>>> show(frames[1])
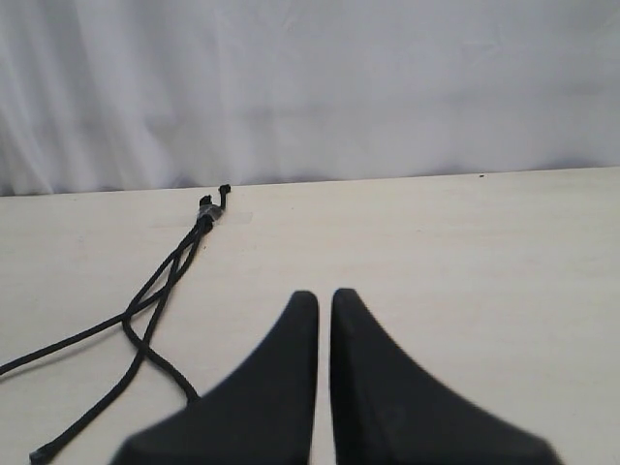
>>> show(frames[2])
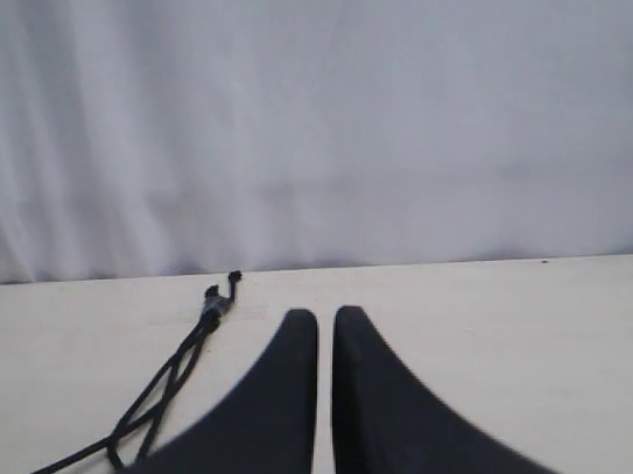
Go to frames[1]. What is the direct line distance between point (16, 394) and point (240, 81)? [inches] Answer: They're about 18.1 inches apart.
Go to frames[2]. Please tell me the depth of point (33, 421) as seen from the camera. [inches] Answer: 20.5 inches from the camera.
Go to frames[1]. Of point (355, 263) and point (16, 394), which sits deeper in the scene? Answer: It's point (355, 263).
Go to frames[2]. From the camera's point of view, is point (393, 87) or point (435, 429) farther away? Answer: Point (393, 87), I'd say.
